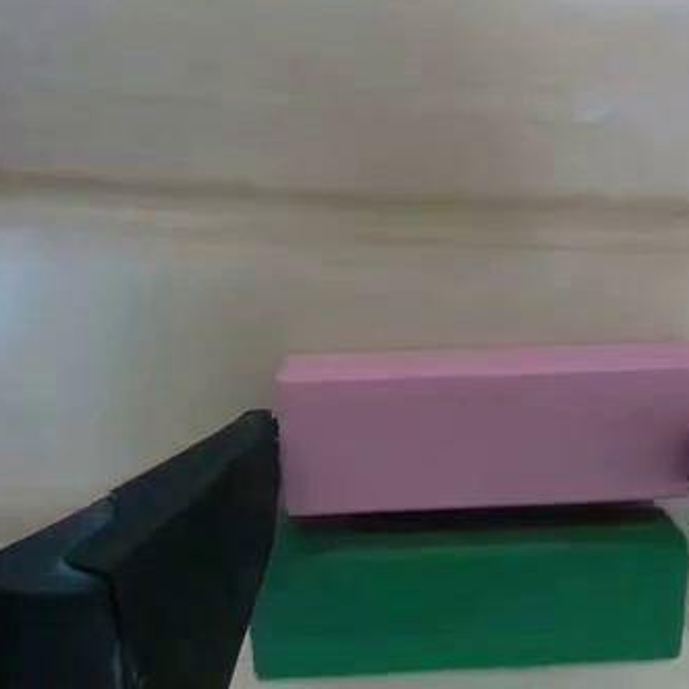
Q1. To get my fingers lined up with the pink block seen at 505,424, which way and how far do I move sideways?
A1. 0.2 centimeters to the right

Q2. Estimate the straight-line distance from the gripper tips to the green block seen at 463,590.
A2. 2.5 centimeters

